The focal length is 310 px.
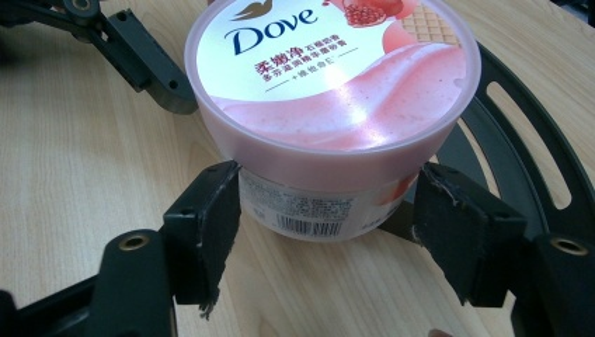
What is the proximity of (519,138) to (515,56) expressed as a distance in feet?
0.45

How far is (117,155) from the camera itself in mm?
209

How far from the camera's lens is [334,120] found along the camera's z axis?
0.236 ft

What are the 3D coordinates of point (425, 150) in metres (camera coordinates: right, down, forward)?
(0.032, -0.004, 0.076)

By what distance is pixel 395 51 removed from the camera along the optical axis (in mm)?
83

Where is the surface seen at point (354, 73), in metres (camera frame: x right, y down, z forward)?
(0.015, -0.025, 0.080)

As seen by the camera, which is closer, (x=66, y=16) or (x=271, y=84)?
(x=271, y=84)

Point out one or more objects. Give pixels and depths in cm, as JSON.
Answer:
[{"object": "pink round plastic jar lid", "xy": [393, 76], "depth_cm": 7.9}]

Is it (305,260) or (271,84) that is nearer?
(271,84)

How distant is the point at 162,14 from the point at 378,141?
0.31 m

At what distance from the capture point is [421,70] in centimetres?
8.0

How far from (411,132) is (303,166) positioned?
0.086 feet

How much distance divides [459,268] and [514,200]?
0.18 m

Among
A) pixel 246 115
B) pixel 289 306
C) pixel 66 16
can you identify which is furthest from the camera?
pixel 289 306

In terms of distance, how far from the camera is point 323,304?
169mm

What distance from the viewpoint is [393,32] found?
87 millimetres

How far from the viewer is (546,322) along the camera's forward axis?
0.06 m

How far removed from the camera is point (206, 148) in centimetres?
21.9
